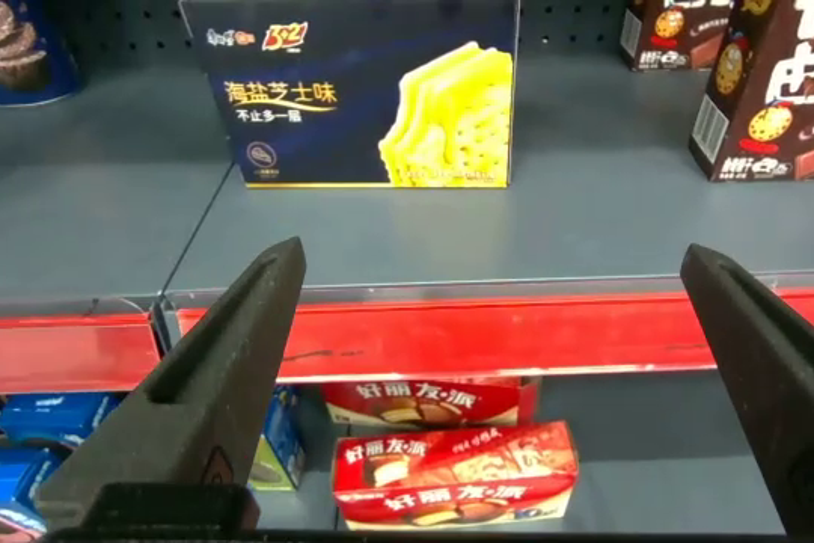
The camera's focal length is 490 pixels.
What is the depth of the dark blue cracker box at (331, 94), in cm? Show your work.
Real size ≈ 15.7 cm
Edge pixels: (213, 94), (514, 94)
Size in pixels = 514 − 213 = 301 px
Depth = focal length × real size / size in pixels = 490 × 15.7 / 301 = 25.6 cm
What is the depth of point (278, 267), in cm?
10.9
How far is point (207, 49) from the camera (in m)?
0.24
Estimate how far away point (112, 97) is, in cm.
38.0
